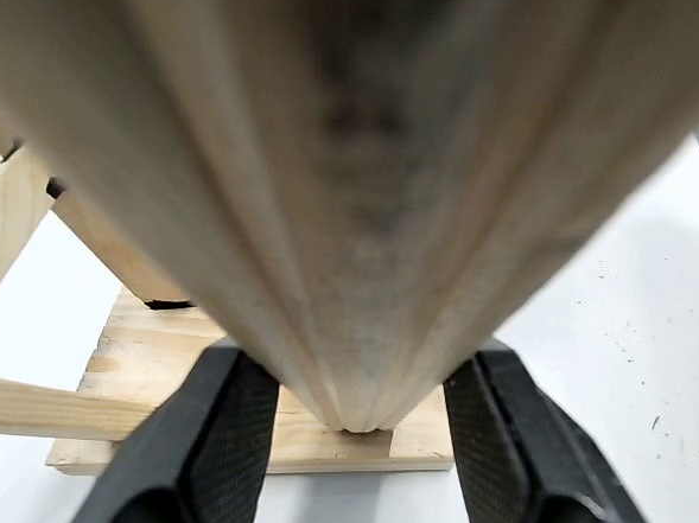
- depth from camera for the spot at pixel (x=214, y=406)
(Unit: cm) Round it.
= 6
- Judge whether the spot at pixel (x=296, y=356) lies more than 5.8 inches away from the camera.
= no
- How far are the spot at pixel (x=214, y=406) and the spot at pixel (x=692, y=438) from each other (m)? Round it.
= 0.25
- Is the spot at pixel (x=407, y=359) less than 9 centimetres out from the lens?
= yes
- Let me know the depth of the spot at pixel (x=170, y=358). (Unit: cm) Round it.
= 21
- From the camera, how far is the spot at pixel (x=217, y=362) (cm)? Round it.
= 7
